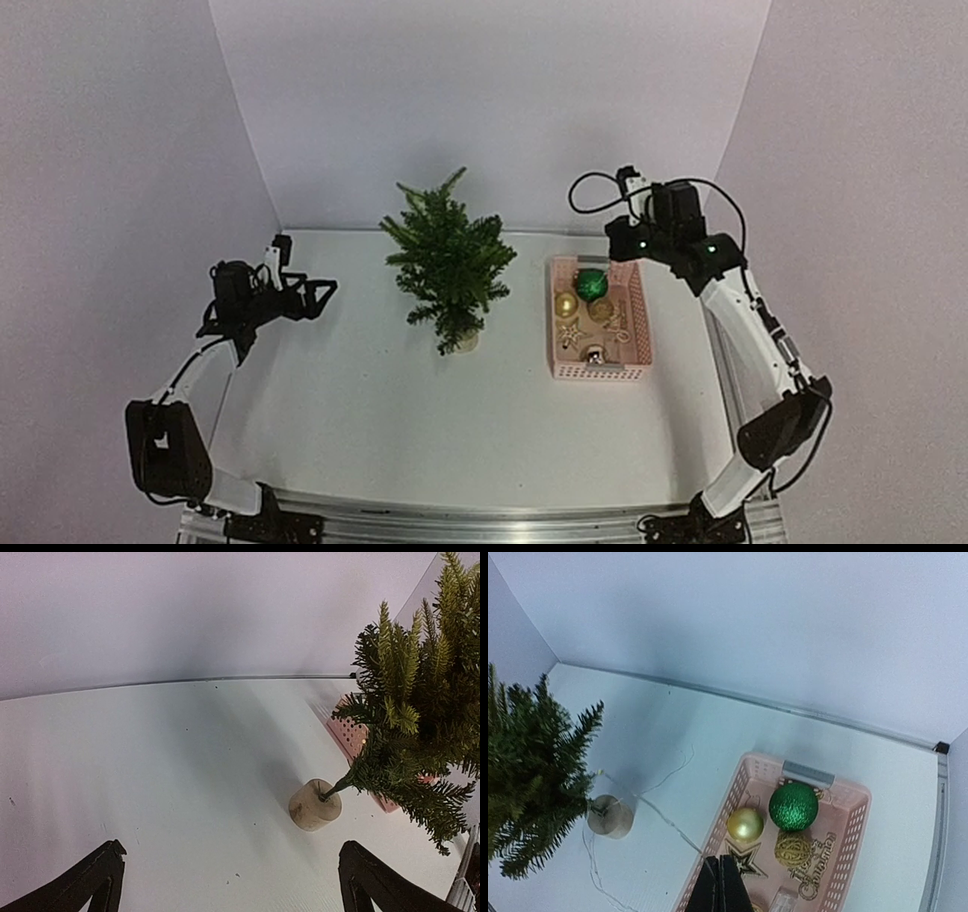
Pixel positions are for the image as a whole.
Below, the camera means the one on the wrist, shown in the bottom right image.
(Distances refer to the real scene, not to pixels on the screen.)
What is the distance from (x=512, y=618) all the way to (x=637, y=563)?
498mm

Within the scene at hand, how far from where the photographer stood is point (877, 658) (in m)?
0.372

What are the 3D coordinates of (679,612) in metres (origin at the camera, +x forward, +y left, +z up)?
(0.443, 0.087, 0.218)

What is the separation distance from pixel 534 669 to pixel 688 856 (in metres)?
0.735

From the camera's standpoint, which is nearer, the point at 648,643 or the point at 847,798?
the point at 847,798

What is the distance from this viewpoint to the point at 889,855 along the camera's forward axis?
36.0 centimetres

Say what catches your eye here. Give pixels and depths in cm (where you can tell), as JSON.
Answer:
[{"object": "thin wire", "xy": [666, 821]}, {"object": "pink basket", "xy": [855, 813], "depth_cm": 37.4}]

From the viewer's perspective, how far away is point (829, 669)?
1.426 ft

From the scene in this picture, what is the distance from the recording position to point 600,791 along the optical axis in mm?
484

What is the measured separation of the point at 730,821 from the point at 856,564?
16.00 inches

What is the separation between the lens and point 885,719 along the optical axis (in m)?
0.479

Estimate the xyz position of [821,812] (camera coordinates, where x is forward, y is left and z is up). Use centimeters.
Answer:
(41.6, -15.9, -13.7)

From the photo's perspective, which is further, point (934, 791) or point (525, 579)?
point (525, 579)

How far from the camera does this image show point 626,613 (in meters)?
0.482

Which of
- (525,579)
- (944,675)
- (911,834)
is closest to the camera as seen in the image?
(944,675)

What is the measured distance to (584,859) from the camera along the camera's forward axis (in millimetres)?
412

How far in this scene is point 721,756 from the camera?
0.496m

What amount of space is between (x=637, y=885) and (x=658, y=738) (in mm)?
295
